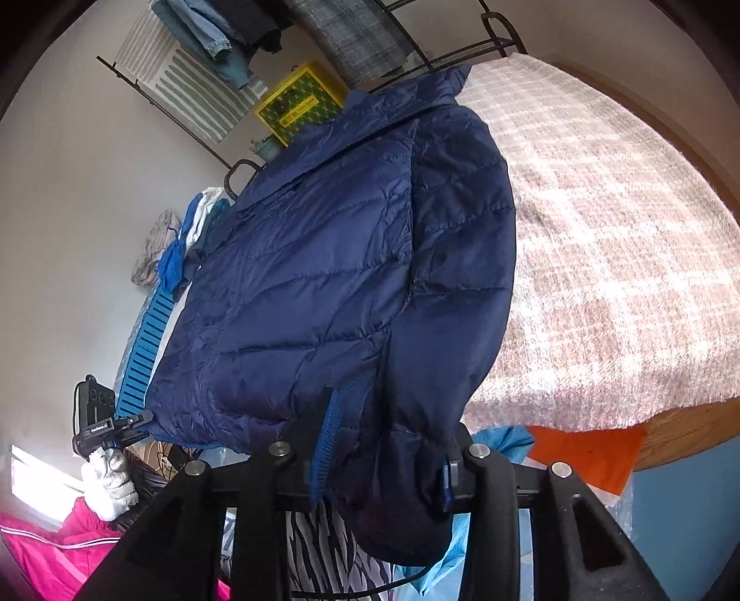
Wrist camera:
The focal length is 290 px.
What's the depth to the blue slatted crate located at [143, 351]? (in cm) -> Estimated at 153.0 cm.
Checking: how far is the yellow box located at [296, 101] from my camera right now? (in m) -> The depth is 0.872 m.
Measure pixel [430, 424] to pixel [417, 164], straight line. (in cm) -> Close to 20.6 cm.
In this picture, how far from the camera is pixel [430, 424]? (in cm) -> The depth is 9.9 cm.
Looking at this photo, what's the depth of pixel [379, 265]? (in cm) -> About 18.9 cm.
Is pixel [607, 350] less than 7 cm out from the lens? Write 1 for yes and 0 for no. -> 0
